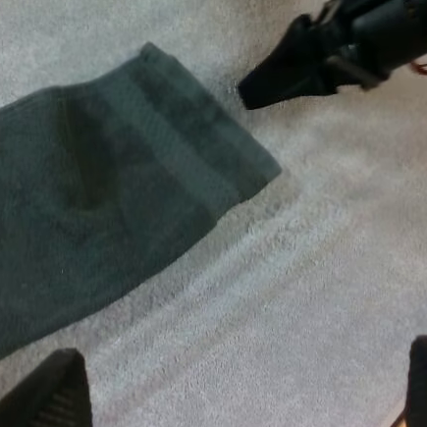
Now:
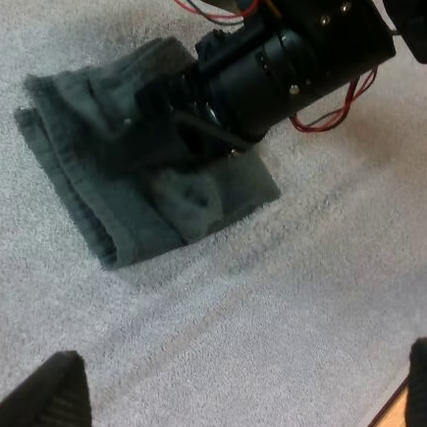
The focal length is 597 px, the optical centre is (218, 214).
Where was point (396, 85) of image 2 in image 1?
[406, 94]
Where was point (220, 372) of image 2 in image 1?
[233, 383]
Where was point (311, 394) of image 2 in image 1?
[325, 404]
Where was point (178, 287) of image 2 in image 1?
[190, 298]
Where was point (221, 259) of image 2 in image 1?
[233, 270]
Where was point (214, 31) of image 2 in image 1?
moved
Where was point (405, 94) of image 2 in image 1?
[416, 103]
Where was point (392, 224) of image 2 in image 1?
[404, 233]
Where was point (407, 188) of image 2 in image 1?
[419, 197]
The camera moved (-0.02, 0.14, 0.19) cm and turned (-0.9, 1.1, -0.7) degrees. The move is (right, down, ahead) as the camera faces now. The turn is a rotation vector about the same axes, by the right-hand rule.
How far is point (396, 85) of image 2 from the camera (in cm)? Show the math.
Same point in image 1: (406, 94)
Lens distortion: small
Corrected for the turn = (406, 94) rotated by (0.9, -1.1, 0.7) degrees = (396, 87)
Disparity in y = 87 - 85 = 2 px, too small to triangulate
Depth by eye: about 58.4 cm
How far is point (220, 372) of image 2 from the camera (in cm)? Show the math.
Same point in image 1: (233, 383)
Lens distortion: small
Corrected for the turn = (233, 383) rotated by (0.9, -1.1, 0.7) degrees = (219, 373)
Disparity in x = 219 - 220 = -1 px, too small to triangulate
Depth by eye: about 41.6 cm
